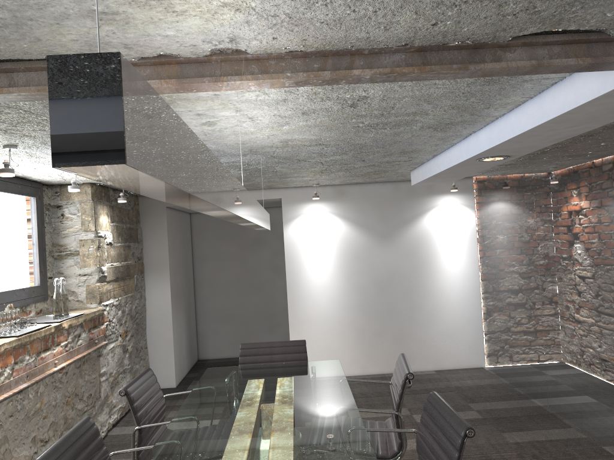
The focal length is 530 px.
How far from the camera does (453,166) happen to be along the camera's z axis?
3814 mm

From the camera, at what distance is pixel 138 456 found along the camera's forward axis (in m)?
2.70

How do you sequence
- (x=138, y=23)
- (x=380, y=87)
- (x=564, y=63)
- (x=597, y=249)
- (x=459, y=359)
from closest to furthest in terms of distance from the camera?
(x=138, y=23) < (x=564, y=63) < (x=380, y=87) < (x=597, y=249) < (x=459, y=359)

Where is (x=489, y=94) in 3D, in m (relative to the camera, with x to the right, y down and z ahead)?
(0.82, -0.61, 2.40)

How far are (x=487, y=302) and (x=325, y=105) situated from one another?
411 centimetres

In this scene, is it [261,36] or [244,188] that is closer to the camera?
[261,36]

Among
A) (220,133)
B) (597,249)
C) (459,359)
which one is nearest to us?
(220,133)

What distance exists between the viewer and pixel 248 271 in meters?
7.30

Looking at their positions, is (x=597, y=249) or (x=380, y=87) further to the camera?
(x=597, y=249)

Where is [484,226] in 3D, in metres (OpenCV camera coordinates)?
(1.92, -0.04, 5.76)

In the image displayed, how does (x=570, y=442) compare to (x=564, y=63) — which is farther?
(x=570, y=442)

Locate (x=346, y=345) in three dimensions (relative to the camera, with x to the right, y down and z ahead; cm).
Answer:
(45, 130, 595)

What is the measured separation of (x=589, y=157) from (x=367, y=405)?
9.17 feet

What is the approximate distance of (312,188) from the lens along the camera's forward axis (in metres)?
5.98

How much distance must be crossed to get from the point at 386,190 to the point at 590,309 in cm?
269

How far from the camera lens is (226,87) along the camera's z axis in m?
1.75

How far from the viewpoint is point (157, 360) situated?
5.90m

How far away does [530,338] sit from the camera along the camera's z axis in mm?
4768

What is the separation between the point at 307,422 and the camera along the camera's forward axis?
2433 millimetres

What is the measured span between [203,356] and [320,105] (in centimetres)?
557

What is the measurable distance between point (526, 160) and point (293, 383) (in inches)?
115

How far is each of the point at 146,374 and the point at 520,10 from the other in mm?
2643

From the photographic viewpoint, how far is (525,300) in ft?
15.8
